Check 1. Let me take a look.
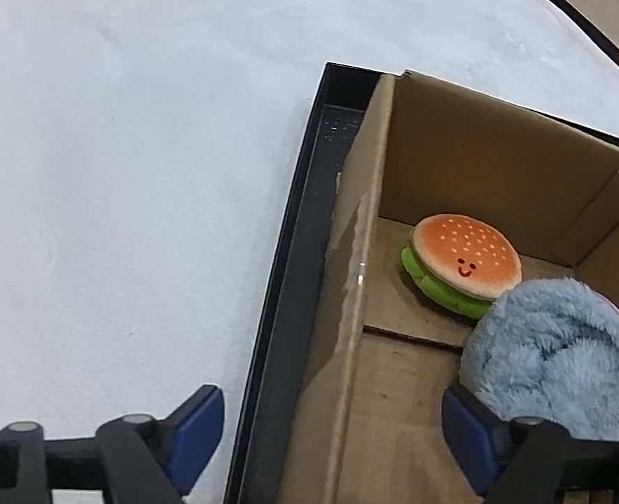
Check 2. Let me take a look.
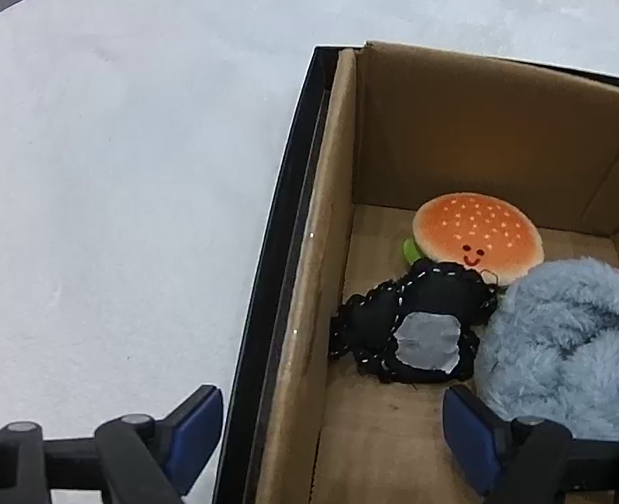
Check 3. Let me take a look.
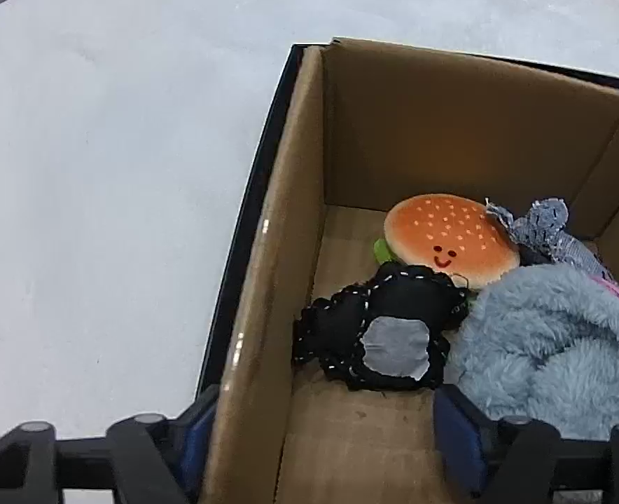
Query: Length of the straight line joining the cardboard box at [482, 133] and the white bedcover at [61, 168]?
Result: 24.0 centimetres.
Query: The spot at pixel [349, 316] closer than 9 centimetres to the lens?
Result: No.
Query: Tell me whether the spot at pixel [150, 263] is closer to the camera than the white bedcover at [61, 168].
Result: Yes.
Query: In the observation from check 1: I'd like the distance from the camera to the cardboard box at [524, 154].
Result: 21.9 centimetres.
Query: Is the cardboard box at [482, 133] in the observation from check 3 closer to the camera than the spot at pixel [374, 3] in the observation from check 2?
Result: Yes.
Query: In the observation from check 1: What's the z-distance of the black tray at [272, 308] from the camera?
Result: 23.0 centimetres.
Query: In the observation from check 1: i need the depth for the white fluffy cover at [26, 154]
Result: 28.7 centimetres.
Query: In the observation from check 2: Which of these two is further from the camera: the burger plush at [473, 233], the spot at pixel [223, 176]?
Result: The spot at pixel [223, 176].
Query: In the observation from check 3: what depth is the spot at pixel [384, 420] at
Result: 18.7 centimetres.
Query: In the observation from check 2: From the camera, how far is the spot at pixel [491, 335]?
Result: 16.8 centimetres.
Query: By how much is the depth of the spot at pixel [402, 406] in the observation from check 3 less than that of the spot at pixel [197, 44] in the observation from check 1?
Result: 17.1 centimetres.
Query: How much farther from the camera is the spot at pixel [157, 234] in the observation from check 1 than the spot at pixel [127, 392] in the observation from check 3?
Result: 5.4 centimetres.
